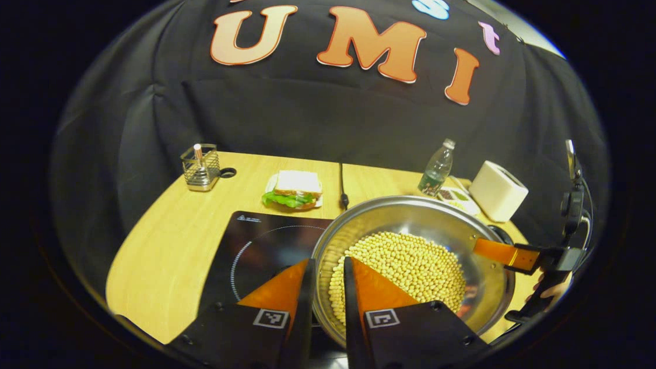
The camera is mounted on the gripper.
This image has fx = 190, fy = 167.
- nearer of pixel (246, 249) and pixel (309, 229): pixel (246, 249)
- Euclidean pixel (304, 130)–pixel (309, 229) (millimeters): 454
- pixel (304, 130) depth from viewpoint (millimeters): 646
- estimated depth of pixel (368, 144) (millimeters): 694
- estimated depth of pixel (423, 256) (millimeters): 239
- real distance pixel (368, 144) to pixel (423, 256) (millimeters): 546
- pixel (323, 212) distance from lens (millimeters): 429
